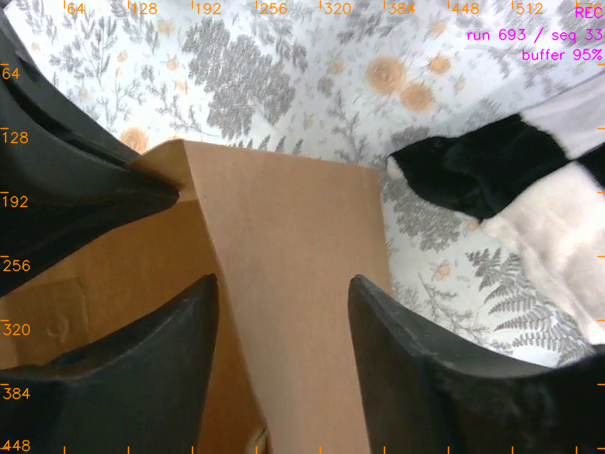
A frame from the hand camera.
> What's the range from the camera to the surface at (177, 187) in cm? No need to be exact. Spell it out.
Sixteen centimetres.
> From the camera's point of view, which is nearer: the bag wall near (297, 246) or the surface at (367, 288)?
The surface at (367, 288).
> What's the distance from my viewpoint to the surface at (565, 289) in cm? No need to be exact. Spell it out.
Thirty-six centimetres.
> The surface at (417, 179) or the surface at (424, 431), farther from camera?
The surface at (417, 179).
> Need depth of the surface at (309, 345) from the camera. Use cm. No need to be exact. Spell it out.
Eighteen centimetres.
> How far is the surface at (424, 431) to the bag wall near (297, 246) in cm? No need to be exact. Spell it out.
Thirteen centimetres.
